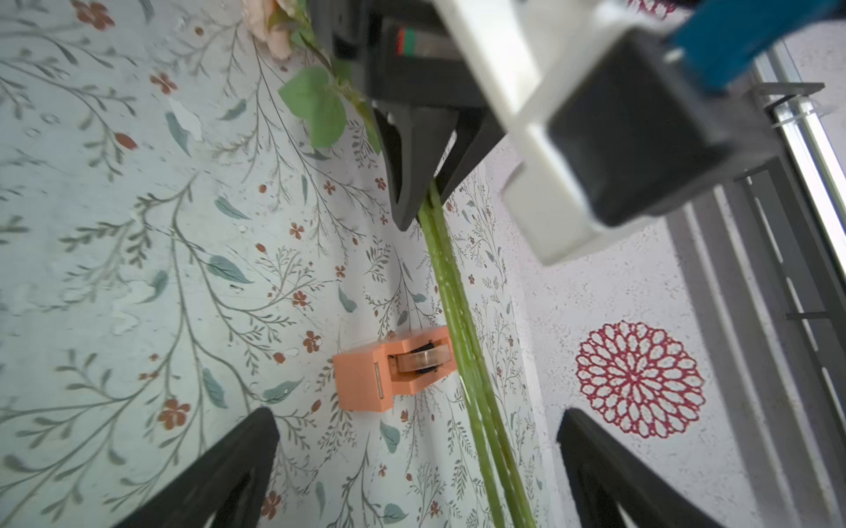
[request] From where the fingers are now, what move reaches the peach bloom seen at (261, 21)? Give all three directions. Roughly is fine.
[reply] Left 157 millimetres; up 153 millimetres; forward 288 millimetres.
